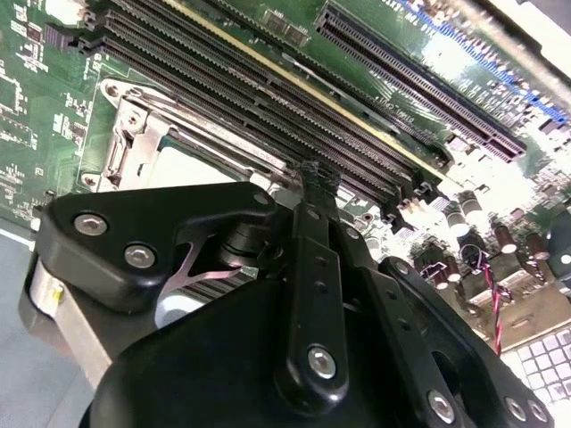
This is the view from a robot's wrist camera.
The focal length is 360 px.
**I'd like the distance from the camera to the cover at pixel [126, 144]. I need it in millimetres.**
~156 mm.

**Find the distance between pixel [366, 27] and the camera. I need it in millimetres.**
~119 mm.

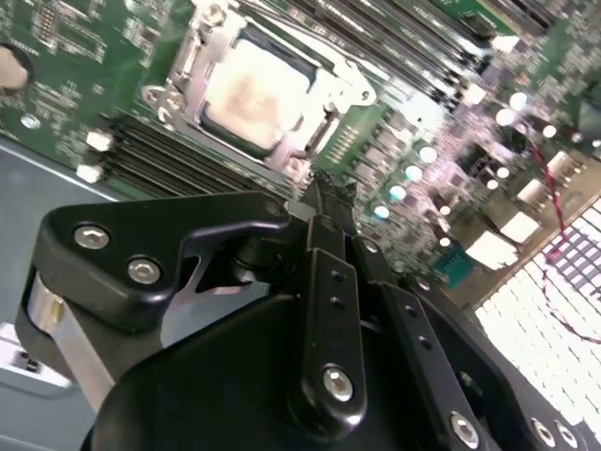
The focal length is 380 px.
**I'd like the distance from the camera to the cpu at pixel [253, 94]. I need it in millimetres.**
~184 mm.

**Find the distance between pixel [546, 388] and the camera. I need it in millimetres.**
~162 mm.

